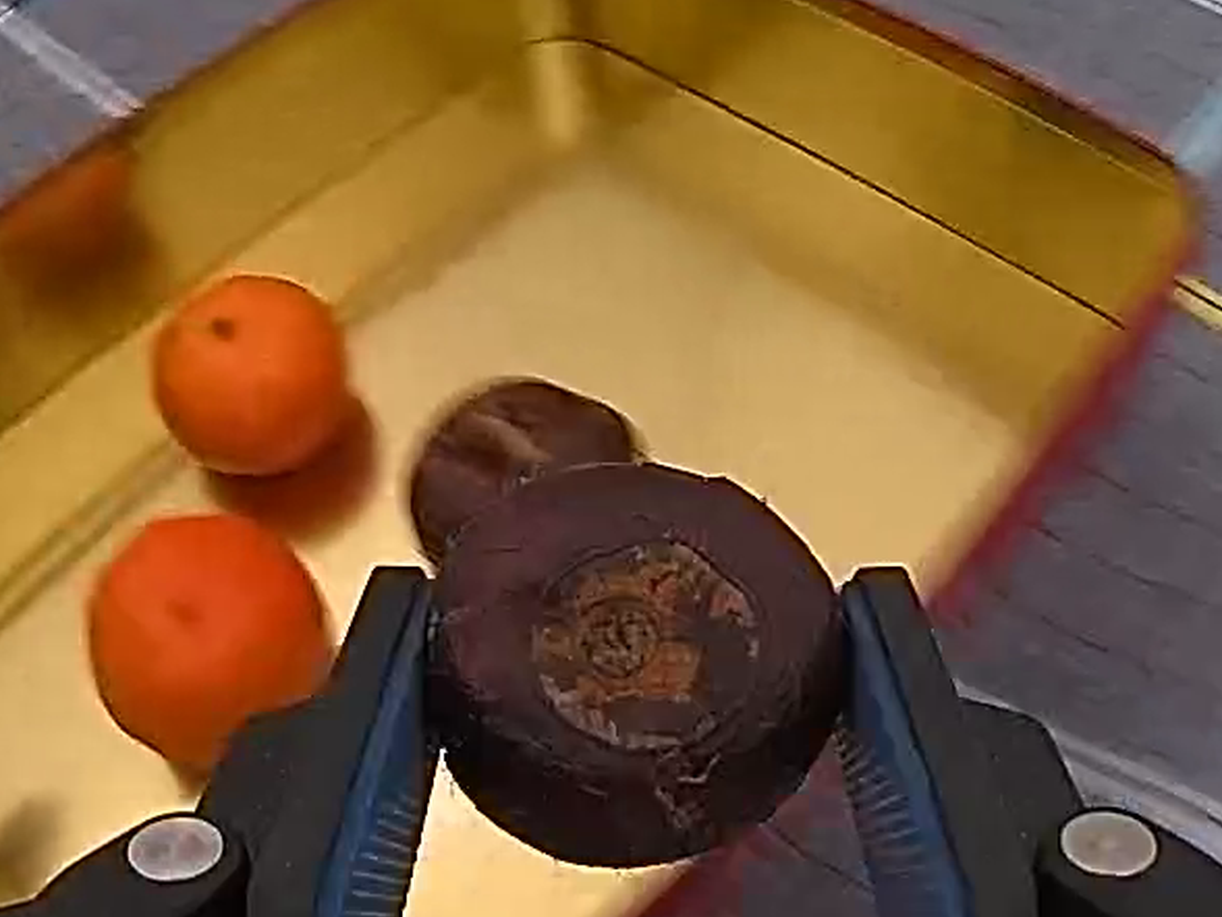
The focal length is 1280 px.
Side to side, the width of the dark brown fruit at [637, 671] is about 1.4 inches.
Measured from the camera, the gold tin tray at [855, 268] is 10.5 inches away.
